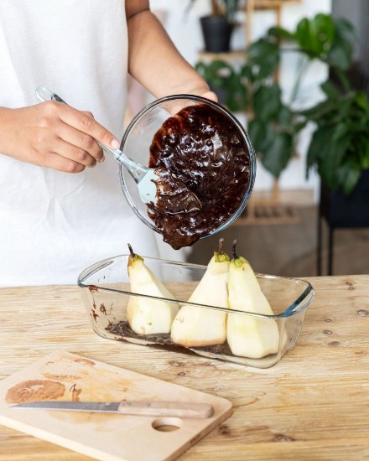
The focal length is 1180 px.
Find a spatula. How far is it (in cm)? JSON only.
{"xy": [133, 167], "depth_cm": 142.5}
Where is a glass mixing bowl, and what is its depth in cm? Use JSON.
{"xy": [142, 150], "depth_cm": 145.3}
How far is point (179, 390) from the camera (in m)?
1.280
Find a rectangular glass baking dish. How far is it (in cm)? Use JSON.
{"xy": [181, 285], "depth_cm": 150.3}
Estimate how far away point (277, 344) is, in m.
1.327
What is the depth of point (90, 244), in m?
1.760
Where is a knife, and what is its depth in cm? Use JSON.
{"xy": [127, 407], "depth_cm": 121.9}
